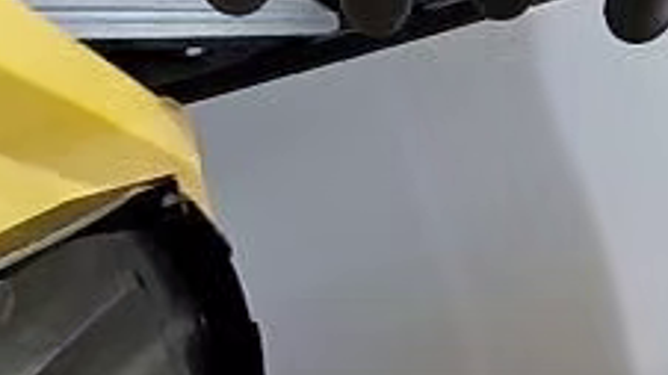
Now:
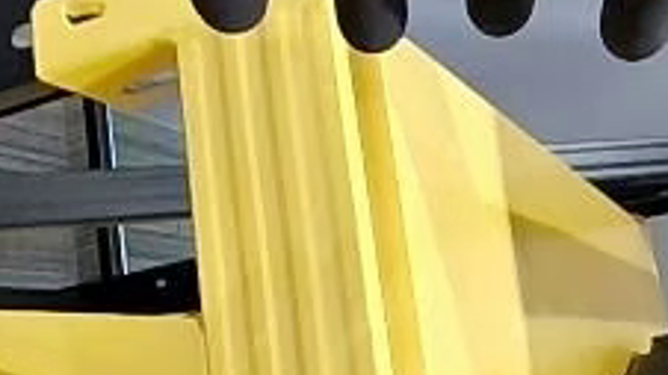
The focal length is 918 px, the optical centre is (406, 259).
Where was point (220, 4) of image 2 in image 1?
on the gripper
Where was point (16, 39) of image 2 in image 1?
out of view
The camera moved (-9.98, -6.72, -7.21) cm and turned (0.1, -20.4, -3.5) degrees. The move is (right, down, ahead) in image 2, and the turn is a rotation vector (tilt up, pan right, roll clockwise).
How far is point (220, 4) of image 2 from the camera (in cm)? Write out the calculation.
In image 1: it moves with the camera, so can't triangulate
Estimated depth ≈ 15.6 cm
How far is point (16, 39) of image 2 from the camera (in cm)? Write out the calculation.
In image 1: out of view, so can't triangulate
Estimated depth ≈ 26.8 cm
